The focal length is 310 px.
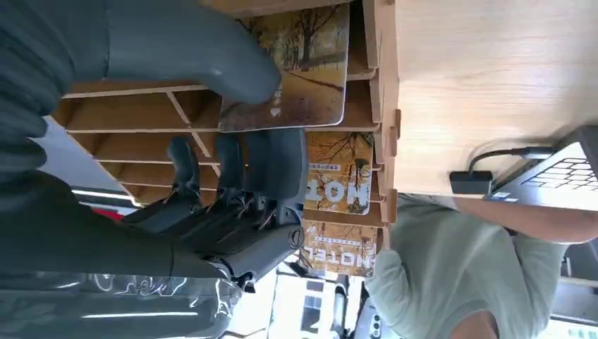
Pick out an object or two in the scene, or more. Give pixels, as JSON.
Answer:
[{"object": "card", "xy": [297, 78]}]

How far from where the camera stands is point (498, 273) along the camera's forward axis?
572mm
